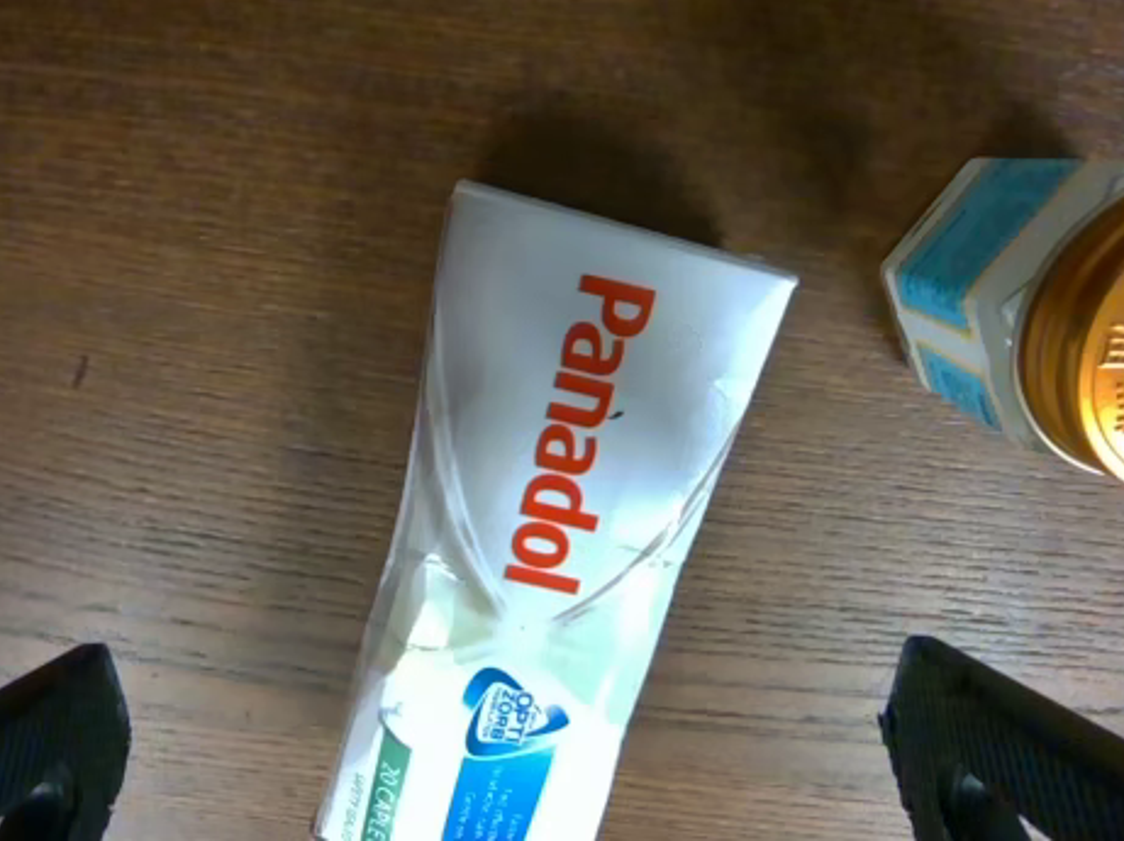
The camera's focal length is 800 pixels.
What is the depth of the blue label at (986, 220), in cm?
11.9
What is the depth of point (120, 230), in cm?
14.3
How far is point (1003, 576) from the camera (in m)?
0.158
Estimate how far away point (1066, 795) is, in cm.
6.6
